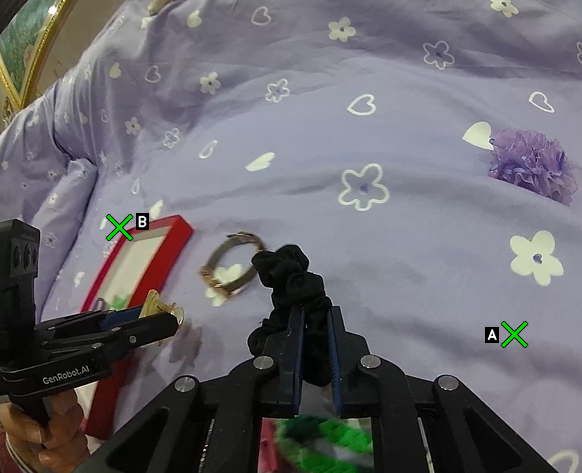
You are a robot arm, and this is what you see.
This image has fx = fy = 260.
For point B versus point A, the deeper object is point B.
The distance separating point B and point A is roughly 0.60 m.
